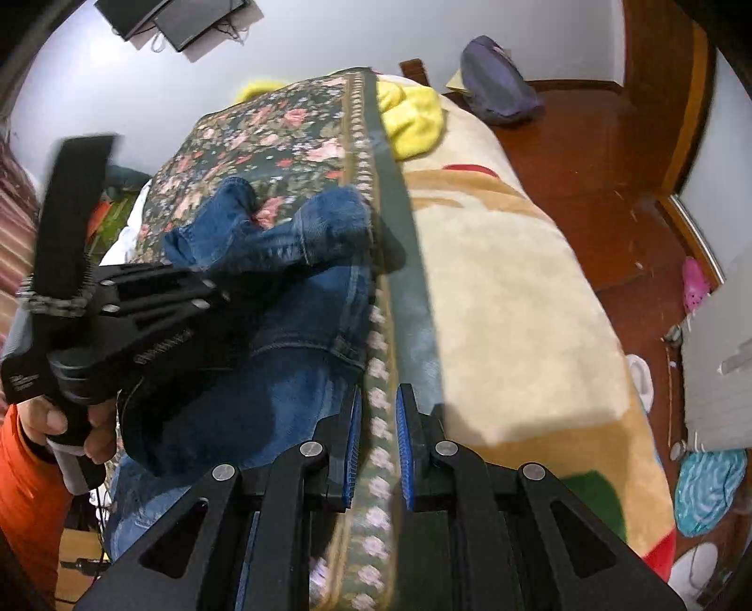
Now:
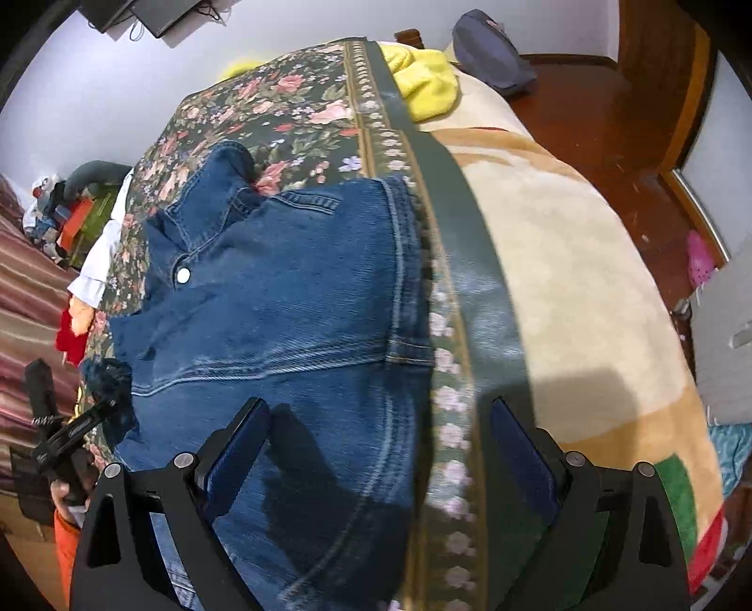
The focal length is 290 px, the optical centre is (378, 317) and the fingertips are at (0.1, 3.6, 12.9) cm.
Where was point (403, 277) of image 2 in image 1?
[353, 298]
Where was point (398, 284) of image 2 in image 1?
[347, 302]
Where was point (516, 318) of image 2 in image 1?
[435, 338]
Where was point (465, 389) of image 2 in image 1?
[390, 391]
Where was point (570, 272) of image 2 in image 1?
[494, 301]
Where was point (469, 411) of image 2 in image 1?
[391, 408]
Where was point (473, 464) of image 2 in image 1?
[394, 453]
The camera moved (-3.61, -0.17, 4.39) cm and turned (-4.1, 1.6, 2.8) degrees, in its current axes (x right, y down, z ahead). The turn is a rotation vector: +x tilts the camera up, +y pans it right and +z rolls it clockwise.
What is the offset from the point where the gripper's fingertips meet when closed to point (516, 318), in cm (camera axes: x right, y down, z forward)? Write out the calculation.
In image 1: (435, 338)
Lens distortion: too large to triangulate
Depth by eye ~ 12.8 cm
Right of the camera ~ 6.6 cm
Down from the camera ~ 0.1 cm
From the fingertips = (right, down, depth) - fingertips = (6.6, 0.1, 12.8) - (0.1, 3.6, 12.9) = (6.5, -3.5, -0.1) cm
Is that point where the fingertips would close? no
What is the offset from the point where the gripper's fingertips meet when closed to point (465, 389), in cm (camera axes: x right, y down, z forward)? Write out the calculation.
In image 1: (390, 391)
Lens distortion: small
Without the rotation = (390, 391) rotated by (4.1, -1.6, -2.8) degrees = (385, 369)
Shift in x = 385 - 465 = -80 px
Pixels from centre = 385 - 378 = 7 px
Depth = (focal length * move right - pixels from centre * move ahead) / shift = (290 * (-3.61) - 7 * 4.39) / (-80) = (-1046.9 - 30.73) / (-80) = -1077.63 / (-80) = 13.5 cm
Right of the camera ~ 4.3 cm
Down from the camera ~ 3.6 cm
From the fingertips = (right, down, depth) - fingertips = (4.3, 3.6, 13.5) - (0.1, 3.6, 12.9) = (4.2, 0.0, 0.6) cm
Is that point where the fingertips would close? maybe
